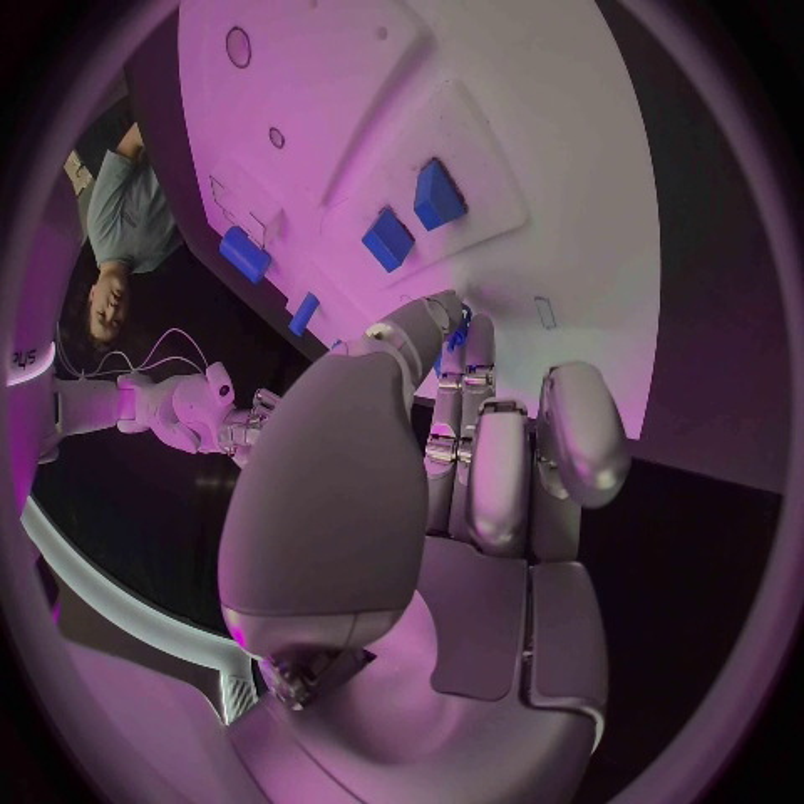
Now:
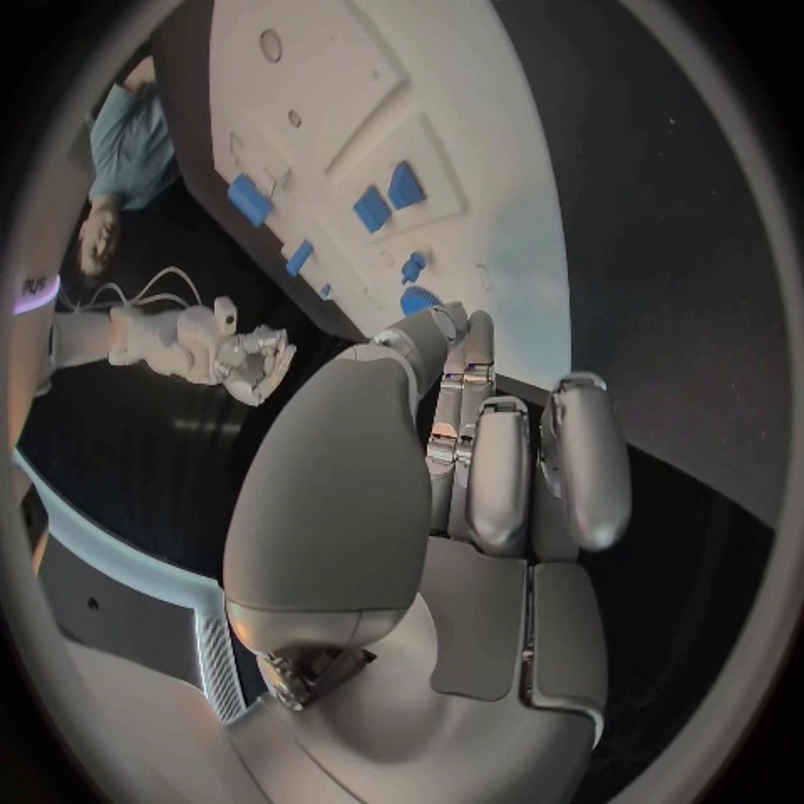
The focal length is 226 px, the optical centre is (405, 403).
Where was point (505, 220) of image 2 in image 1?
[581, 231]
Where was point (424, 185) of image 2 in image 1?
[463, 190]
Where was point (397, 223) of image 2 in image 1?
[424, 254]
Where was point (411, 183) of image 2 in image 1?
[445, 189]
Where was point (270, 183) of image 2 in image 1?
[260, 230]
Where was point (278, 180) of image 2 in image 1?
[269, 224]
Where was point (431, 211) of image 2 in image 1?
[473, 230]
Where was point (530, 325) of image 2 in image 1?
[600, 367]
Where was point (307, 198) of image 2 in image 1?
[305, 242]
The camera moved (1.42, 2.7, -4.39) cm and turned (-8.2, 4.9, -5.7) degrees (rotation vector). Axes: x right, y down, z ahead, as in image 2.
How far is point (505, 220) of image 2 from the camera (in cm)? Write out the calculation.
In image 1: (581, 231)
Lens distortion: too large to triangulate
Depth: about 10.7 cm
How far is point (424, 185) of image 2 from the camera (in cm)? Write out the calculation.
In image 1: (463, 190)
Lens distortion: too large to triangulate
Depth: about 11.1 cm
